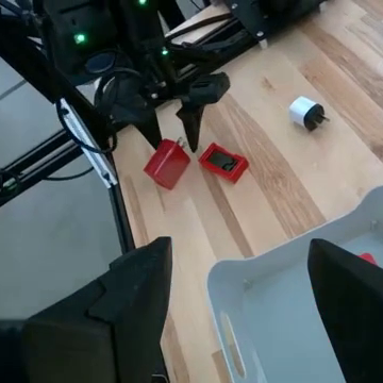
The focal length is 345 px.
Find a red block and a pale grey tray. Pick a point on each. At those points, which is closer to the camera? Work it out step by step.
Red block: pixel (168, 165), depth ~ 47.8 cm
Pale grey tray: pixel (379, 213), depth ~ 33.5 cm
Comparison: 33.5 < 47.8
Closer: pale grey tray
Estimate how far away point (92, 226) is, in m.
1.86
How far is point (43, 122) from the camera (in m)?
2.47
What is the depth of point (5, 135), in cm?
261.6
